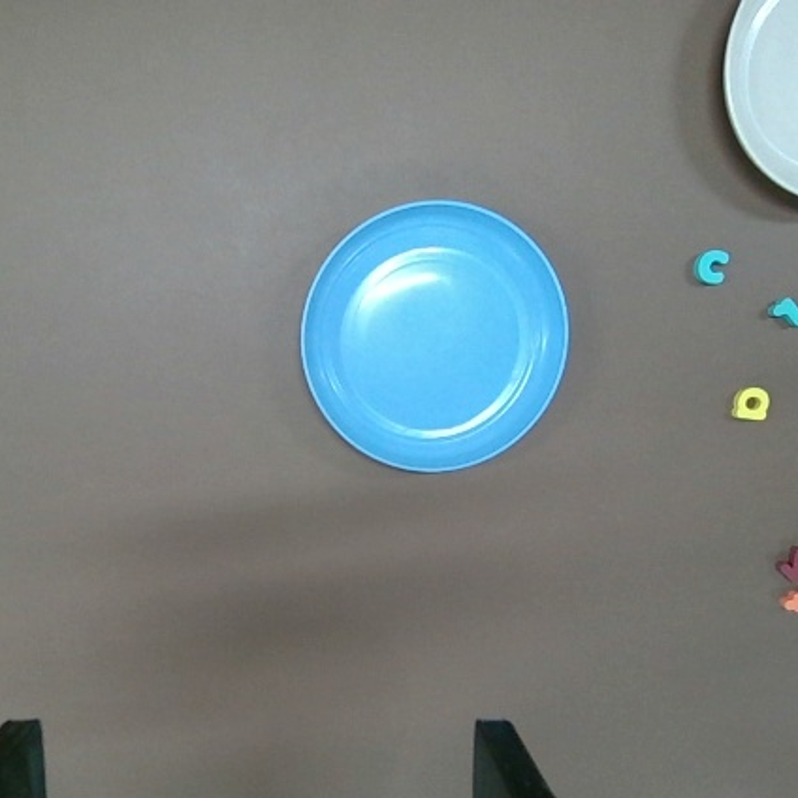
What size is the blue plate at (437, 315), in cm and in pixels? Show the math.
Actual span ≈ 19.7 cm
Edge pixels: (434, 202), (434, 471)
Span in pixels = 471 - 202 = 269 px
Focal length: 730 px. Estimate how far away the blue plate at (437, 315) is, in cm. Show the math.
Distance from the camera = focal length × actual span / span in pixels = 730 × 19.7 / 269 = 53.5 cm
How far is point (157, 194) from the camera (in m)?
0.537
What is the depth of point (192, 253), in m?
0.544
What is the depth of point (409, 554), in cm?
58.3
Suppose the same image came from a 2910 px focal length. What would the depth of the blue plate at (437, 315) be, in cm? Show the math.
Distance from the camera = focal length × actual span / span in pixels = 2910 × 19.7 / 269 = 213.1 cm
